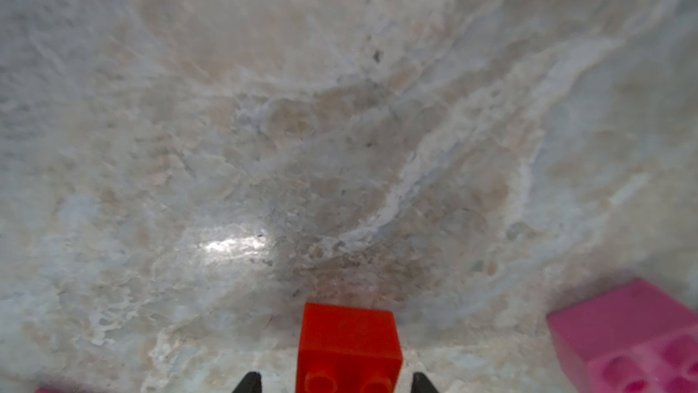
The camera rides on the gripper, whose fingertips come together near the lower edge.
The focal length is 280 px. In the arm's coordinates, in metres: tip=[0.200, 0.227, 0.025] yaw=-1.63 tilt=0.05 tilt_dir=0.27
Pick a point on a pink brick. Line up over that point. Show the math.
Pink brick: at (632, 345)
Where the gripper would land: (342, 387)
Error right in the image ≈ 0.085 m
Error up in the image ≈ 0.024 m
Image right, in the arm's axes = (cos(yaw), sin(yaw)) = (cos(-1.63), sin(-1.63)) = (-0.059, -0.998)
Image up, in the arm's axes = (-sin(yaw), cos(yaw)) = (0.998, -0.059)
Move = error right × image right + error up × image up = 0.085 × (-0.059, -0.998) + 0.024 × (0.998, -0.059) = (0.019, -0.086) m
New position = tip + move = (0.200, 0.227) + (0.019, -0.086) = (0.219, 0.141) m
Length of the move = √(0.019² + (-0.086)²) = 0.088 m
Lined up already (within 0.02 m)? 0.088 ≥ 0.02, so no
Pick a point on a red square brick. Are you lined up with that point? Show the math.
Red square brick: at (347, 345)
Where the gripper would land: (342, 387)
Error right in the image ≈ 0.002 m
Error up in the image ≈ 0.021 m
Image right, in the arm's axes = (cos(yaw), sin(yaw)) = (cos(-1.63), sin(-1.63)) = (-0.059, -0.998)
Image up, in the arm's axes = (-sin(yaw), cos(yaw)) = (0.998, -0.059)
Move = error right × image right + error up × image up = 0.002 × (-0.059, -0.998) + 0.021 × (0.998, -0.059) = (0.021, -0.003) m
New position = tip + move = (0.200, 0.227) + (0.021, -0.003) = (0.221, 0.224) m
Length of the move = √(0.021² + (-0.003)²) = 0.021 m
Lined up (within 0.02 m)? 0.021 ≥ 0.02, so no
